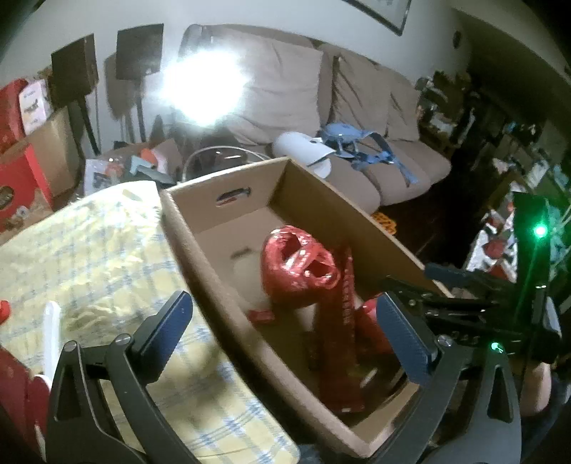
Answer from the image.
<question>Which sits in front relative to the camera, the spot at (271,135) or the spot at (350,342)?</question>
<answer>the spot at (350,342)</answer>
<question>distance from the spot at (450,355) to the spot at (271,135)? A rough figure will do. Don't use digits.</question>
<answer>eighty-eight centimetres</answer>
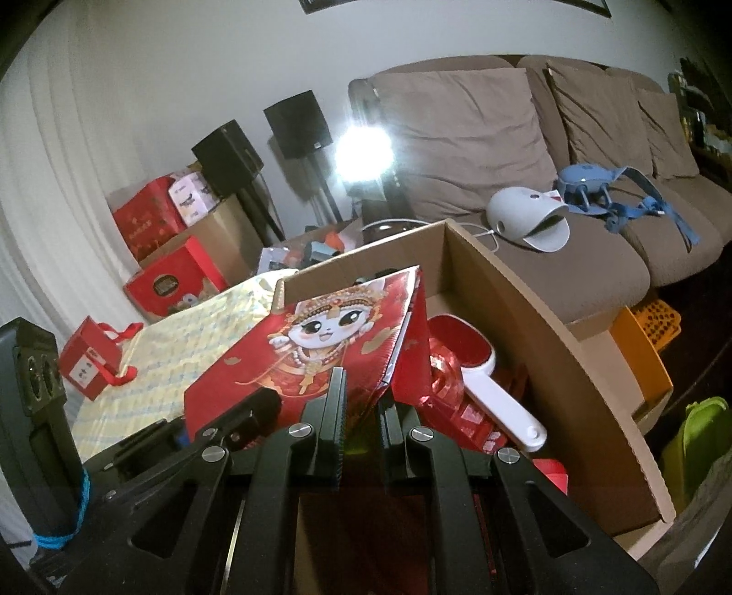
<question>Which sits in front relative to the camera, the spot at (468,283) or the spot at (523,173)?</question>
<answer>the spot at (468,283)</answer>
<question>distance from the spot at (539,278) to the spot at (379,158)? A rough figure will do. Don't use digits.</question>
<answer>forty-two centimetres</answer>
